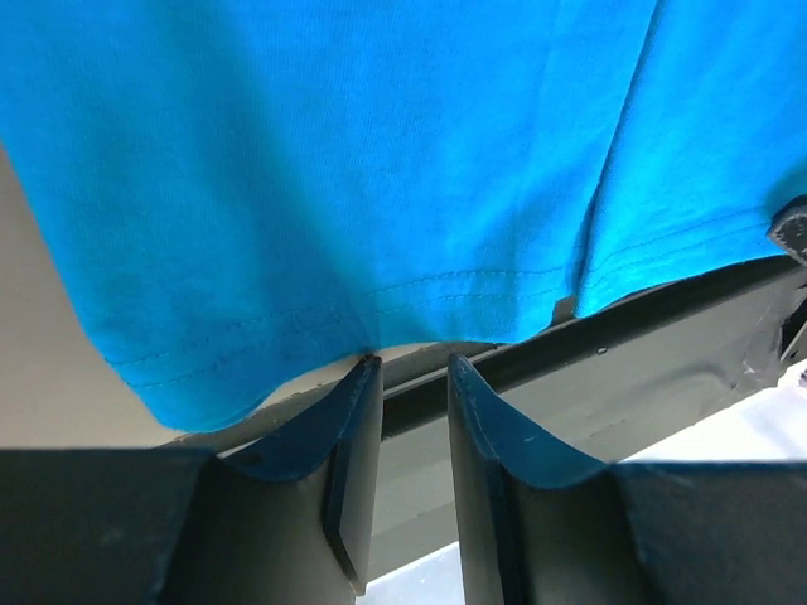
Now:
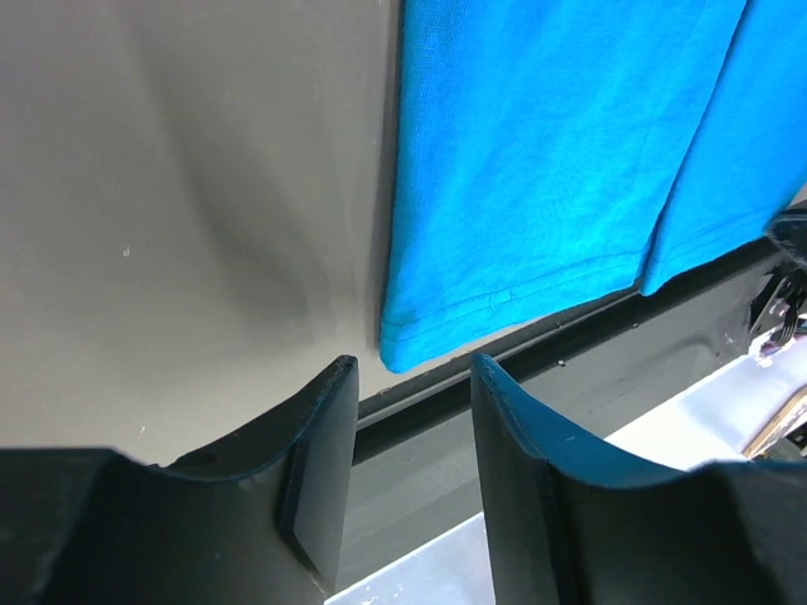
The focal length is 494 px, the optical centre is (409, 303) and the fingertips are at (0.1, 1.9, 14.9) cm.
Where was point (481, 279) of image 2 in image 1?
[263, 289]
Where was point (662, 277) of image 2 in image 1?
[608, 294]
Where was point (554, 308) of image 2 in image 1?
[426, 335]
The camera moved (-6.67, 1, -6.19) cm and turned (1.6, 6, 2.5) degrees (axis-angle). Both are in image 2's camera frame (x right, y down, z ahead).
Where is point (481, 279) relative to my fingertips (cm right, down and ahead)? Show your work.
Match in image 1: (263, 289)
Lens distortion: small
Corrected for the turn = (263, 289) rotated by (-1.6, -6, -2.5) degrees = (205, 310)
Disparity in x = 205 - 481 = -276 px
Pixels from centre = 205 - 409 = -204 px
Depth = (focal length · move right - pixels from centre · move ahead) / disparity = (494 · (-6.67) - (-204) · (-6.19)) / (-276) = (-3294.98 - 1262.76) / (-276) = -4557.74 / (-276) = 16.5 cm
Right of the camera = (x - centre x) · depth / focal length = (481 - 409) · 16.5 / 494 = 2.4 cm
Down from the camera = (y - centre y) · depth / focal length = (279 - 303) · 16.5 / 494 = -0.8 cm
Offset = (right, down, depth) - fingertips = (2.4, -0.8, 16.5) - (0.1, 1.9, 14.9) = (2.3, -2.7, 1.6) cm
Would the fingertips close on that exact spot? no
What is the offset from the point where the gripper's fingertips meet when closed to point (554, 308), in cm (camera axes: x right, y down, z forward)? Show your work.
Match in image 1: (426, 335)
Lens distortion: small
Corrected for the turn = (426, 335) rotated by (-1.6, -6, -2.5) degrees = (376, 349)
Disparity in x = 376 - 554 = -178 px
Pixels from centre = 376 - 409 = -33 px
Depth = (focal length · move right - pixels from centre · move ahead) / disparity = (494 · (-6.67) - (-33) · (-6.19)) / (-178) = (-3294.98 - 204.27) / (-178) = -3499.25 / (-178) = 19.7 cm
Right of the camera = (x - centre x) · depth / focal length = (554 - 409) · 19.7 / 494 = 5.8 cm
Down from the camera = (y - centre y) · depth / focal length = (308 - 303) · 19.7 / 494 = 0.2 cm
Offset = (right, down, depth) - fingertips = (5.8, 0.2, 19.7) - (0.1, 1.9, 14.9) = (5.7, -1.7, 4.8) cm
Would the fingertips close on that exact spot? no
